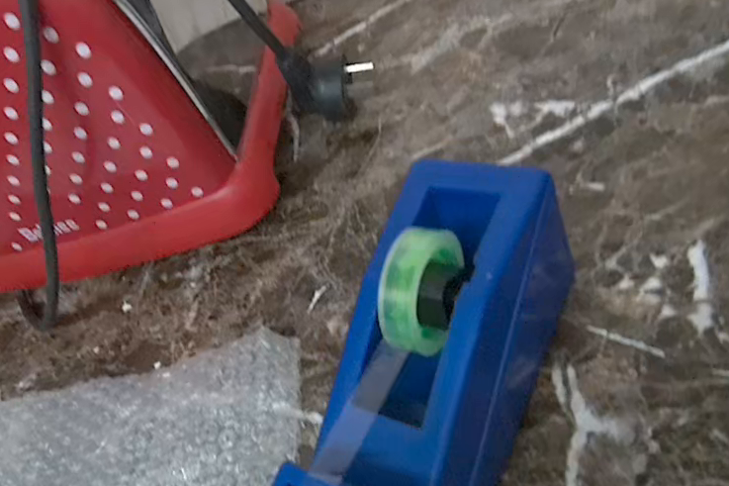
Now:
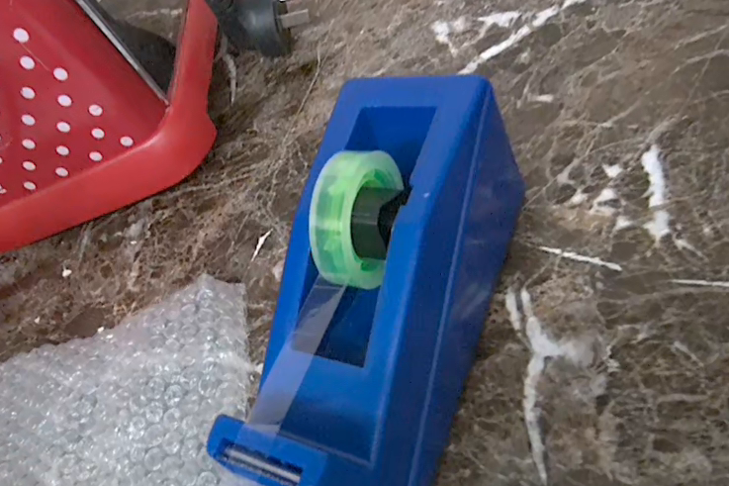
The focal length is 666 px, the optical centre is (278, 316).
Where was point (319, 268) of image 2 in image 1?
[384, 333]
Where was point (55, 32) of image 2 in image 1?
[145, 91]
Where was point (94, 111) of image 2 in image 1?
[171, 163]
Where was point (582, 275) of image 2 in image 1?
[626, 358]
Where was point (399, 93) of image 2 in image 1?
[465, 177]
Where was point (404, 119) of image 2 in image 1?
[469, 201]
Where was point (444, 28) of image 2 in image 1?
[502, 110]
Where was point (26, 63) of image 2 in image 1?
[116, 117]
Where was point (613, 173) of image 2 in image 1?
[660, 264]
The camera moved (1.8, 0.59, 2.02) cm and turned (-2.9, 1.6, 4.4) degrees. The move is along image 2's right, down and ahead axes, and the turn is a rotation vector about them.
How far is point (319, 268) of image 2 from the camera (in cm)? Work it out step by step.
Same point in image 1: (384, 333)
Lens distortion: small
Without the rotation = (384, 333) rotated by (2.9, -1.6, -4.4) degrees = (365, 292)
Parallax in x = 365 - 319 = 46 px
Pixels from centre = 365 - 278 = 87 px
Depth = (focal length · move right - pixels from centre · move ahead) / parallax = (666 · 1.8 - 87 · 2.02) / 46 = (1198.8 - 175.74) / 46 = 1023.06 / 46 = 22.2 cm
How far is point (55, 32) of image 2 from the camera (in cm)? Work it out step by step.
Same point in image 1: (145, 91)
Lens distortion: small, but non-square pixels can throw off triangulation
Depth ≈ 29.9 cm
